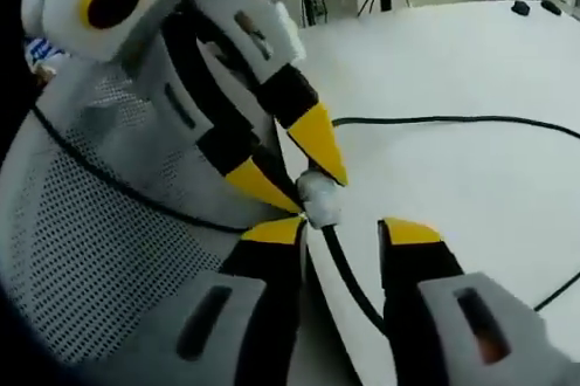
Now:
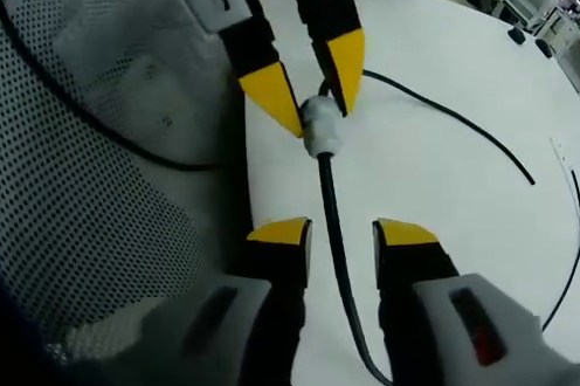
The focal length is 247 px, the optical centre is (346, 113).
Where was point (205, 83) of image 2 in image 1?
hidden
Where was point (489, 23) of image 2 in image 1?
[490, 9]
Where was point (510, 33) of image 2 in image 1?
[513, 9]
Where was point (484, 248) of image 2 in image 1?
[541, 235]
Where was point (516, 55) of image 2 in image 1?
[526, 28]
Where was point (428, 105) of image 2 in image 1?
[451, 122]
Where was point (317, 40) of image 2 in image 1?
moved
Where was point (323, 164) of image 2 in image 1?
moved
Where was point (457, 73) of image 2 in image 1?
[472, 73]
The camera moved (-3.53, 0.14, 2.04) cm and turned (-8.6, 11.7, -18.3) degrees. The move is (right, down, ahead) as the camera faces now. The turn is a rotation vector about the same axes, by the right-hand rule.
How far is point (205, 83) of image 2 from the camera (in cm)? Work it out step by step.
In image 1: hidden, so can't triangulate
Depth ≈ 23.6 cm
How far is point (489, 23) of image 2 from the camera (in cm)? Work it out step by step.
In image 1: (490, 9)
Lens distortion: too large to triangulate
Depth ≈ 64.5 cm
